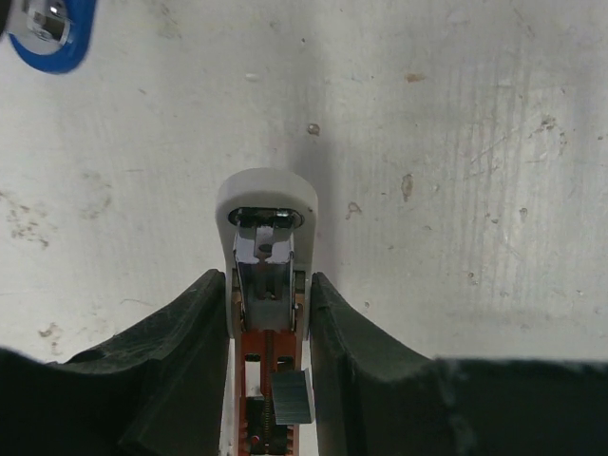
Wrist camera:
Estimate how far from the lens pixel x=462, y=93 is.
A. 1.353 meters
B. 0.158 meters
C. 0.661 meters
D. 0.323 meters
B.
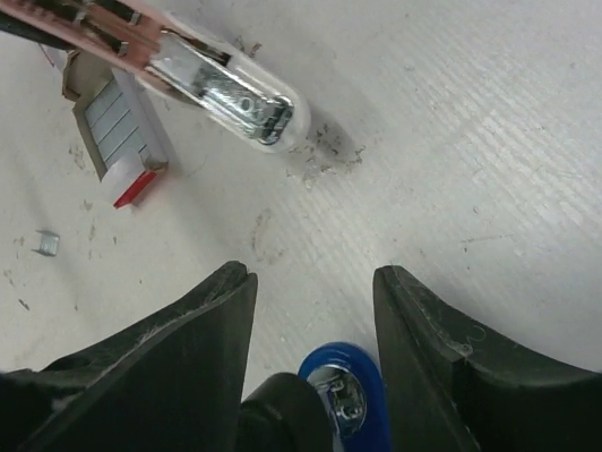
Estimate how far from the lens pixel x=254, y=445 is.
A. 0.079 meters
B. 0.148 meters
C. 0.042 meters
B.
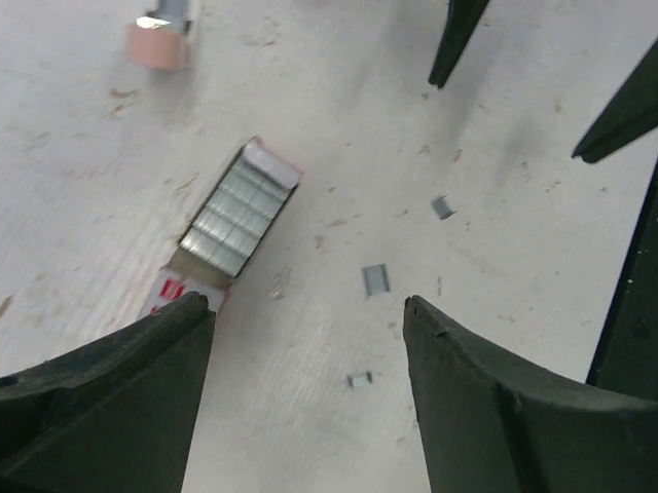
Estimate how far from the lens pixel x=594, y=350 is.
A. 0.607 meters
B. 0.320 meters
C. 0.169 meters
B.
